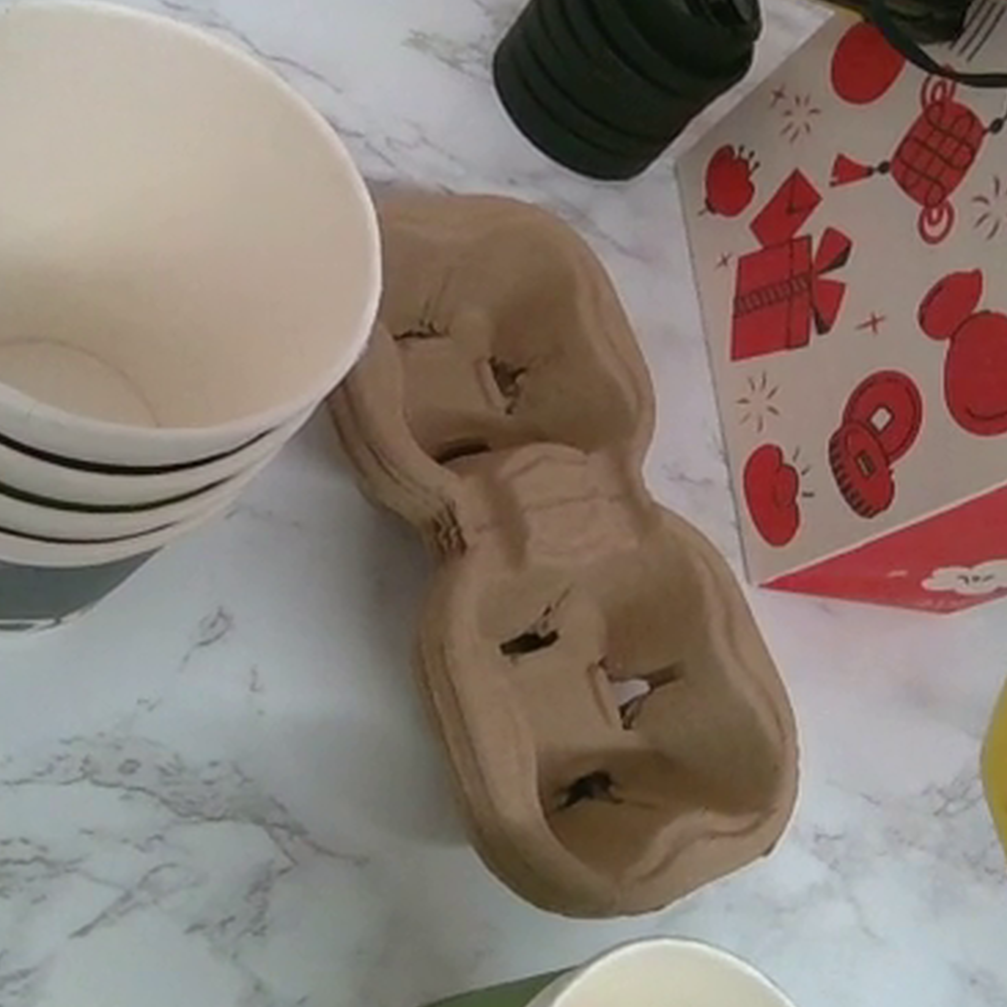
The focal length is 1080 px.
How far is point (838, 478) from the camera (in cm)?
38.4
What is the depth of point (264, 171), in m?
0.21
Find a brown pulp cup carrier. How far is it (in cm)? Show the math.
Position in the image: (599, 681)
Endpoints: (436, 196), (674, 897)
Span in pixels = √((674 - 436)² + (897 - 196)²) = 740 px
Real span ≈ 21.2 cm
Depth = focal length × real span / span in pixels = 1080 × 21.2 / 740 = 30.9 cm
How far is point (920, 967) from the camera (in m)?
0.37
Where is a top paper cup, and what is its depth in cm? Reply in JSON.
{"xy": [111, 229], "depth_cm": 22.7}
